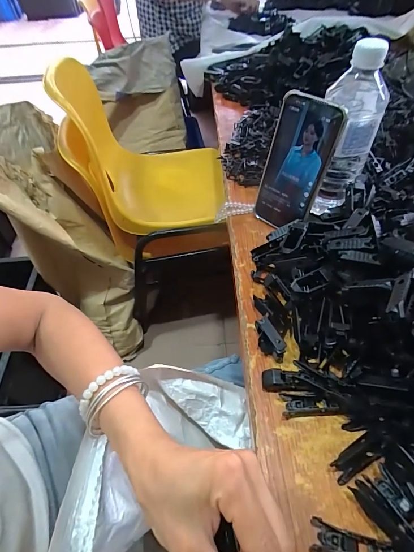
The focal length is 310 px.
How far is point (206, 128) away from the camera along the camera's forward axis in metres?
1.733

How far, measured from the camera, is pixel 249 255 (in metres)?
0.429

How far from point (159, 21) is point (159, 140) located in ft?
1.567

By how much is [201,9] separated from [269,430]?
138.5 cm

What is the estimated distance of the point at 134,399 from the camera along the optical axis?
26.3cm

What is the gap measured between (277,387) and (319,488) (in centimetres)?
8.7

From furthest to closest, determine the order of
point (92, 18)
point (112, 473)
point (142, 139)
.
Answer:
point (92, 18), point (142, 139), point (112, 473)

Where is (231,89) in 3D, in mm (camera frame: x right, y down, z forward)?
(57, -431, 725)

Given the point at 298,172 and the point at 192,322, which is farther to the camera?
the point at 192,322

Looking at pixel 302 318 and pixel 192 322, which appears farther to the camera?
pixel 192 322

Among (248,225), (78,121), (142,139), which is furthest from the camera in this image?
(142,139)

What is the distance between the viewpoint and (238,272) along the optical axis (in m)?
0.412

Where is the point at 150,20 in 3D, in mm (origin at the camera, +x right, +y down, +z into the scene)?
(-213, -966, 1190)

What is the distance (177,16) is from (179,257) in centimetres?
94.3

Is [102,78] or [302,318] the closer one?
[302,318]

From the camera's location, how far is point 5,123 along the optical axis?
0.717 m

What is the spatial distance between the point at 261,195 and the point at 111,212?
0.366 m

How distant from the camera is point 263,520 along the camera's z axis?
173 millimetres

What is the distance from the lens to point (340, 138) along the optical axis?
1.190 ft

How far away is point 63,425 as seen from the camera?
0.391m

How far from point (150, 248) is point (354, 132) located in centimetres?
53.1

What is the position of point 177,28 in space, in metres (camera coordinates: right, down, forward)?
(-0.110, -0.914, 1.163)

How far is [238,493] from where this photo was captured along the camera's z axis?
175 mm
